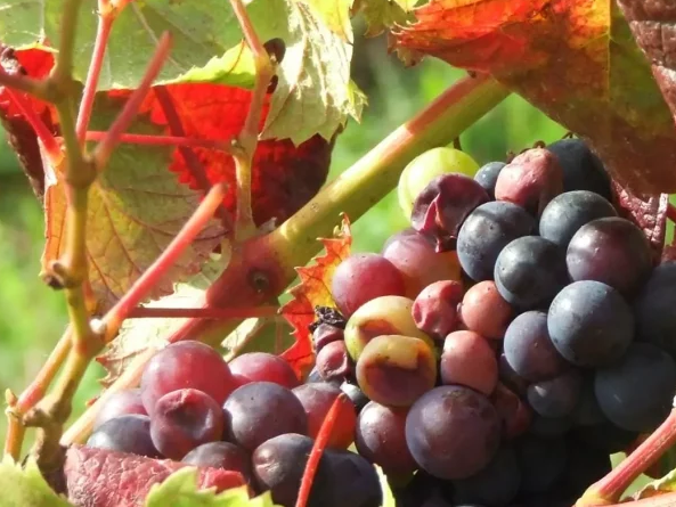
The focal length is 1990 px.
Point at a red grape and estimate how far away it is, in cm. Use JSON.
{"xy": [186, 373], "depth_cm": 29.8}
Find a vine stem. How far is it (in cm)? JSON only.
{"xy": [316, 222], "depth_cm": 32.7}
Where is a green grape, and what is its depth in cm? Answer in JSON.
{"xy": [430, 172], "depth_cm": 31.5}
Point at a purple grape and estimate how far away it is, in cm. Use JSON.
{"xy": [453, 431], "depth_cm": 28.1}
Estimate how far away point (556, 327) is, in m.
0.284
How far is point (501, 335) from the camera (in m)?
0.293
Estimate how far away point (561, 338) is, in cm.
28.3
